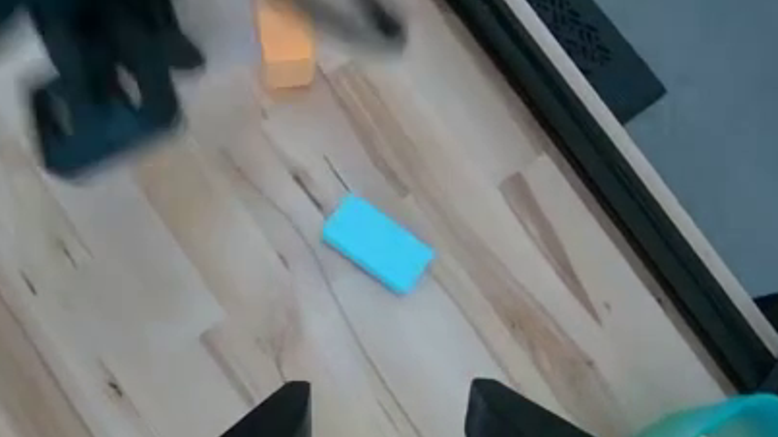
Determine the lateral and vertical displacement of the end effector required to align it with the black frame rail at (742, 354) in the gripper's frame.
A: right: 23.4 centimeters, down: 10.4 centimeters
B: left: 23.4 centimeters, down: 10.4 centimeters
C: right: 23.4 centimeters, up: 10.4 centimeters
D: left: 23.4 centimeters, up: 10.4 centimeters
A: right: 23.4 centimeters, down: 10.4 centimeters
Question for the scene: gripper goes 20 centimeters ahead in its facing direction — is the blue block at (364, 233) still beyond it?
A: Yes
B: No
A: Yes
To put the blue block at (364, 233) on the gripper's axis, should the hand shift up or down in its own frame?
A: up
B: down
B: down
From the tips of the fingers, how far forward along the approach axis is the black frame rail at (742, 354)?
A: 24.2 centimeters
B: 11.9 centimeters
A: 24.2 centimeters
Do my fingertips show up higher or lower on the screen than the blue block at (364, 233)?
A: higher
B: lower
B: lower
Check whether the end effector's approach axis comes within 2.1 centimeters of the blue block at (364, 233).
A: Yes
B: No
B: No
